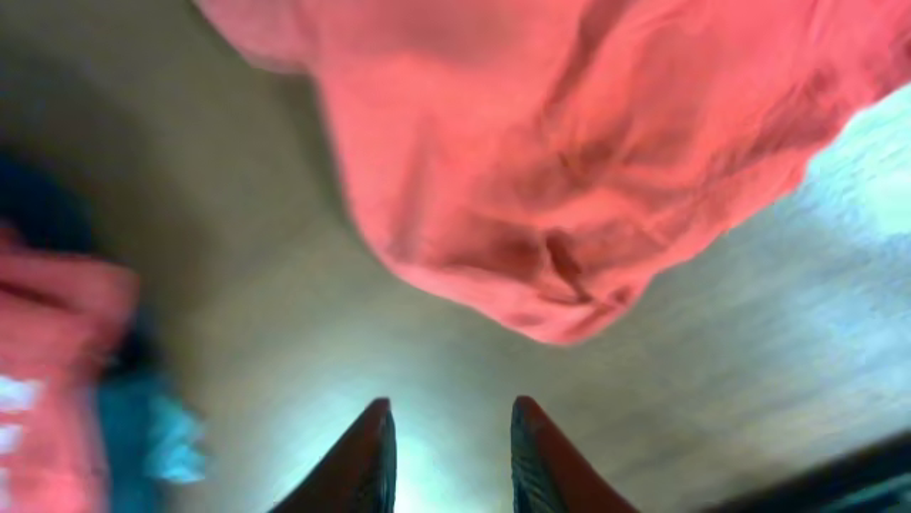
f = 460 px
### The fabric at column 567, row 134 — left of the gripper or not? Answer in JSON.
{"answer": false}

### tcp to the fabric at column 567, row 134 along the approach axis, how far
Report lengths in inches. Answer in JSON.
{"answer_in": 7.2}

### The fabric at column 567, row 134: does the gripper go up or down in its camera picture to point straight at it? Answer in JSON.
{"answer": "up"}

